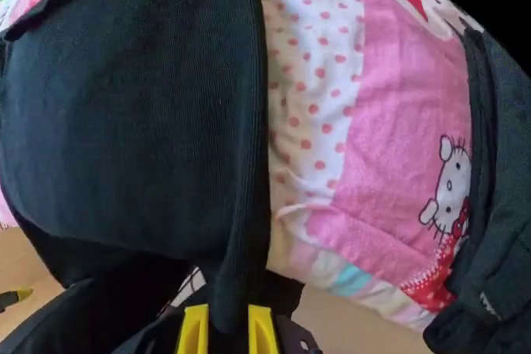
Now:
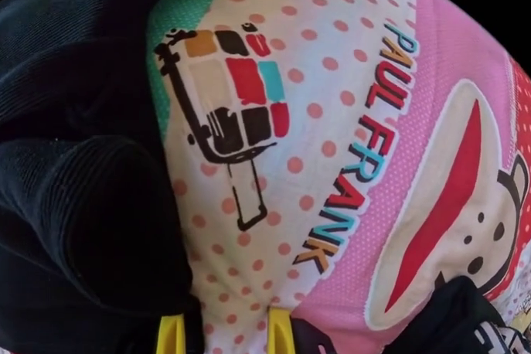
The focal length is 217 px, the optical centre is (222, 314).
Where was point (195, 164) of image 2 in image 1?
moved
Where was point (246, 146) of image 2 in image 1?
moved
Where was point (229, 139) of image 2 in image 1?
moved
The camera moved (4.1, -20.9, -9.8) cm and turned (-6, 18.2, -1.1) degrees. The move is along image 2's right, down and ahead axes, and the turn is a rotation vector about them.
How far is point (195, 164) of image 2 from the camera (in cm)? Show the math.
Same point in image 1: it moved, so can't triangulate
Depth by eye ≈ 8.3 cm
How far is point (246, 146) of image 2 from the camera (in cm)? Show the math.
Same point in image 1: it moved, so can't triangulate
Depth by eye ≈ 7.8 cm
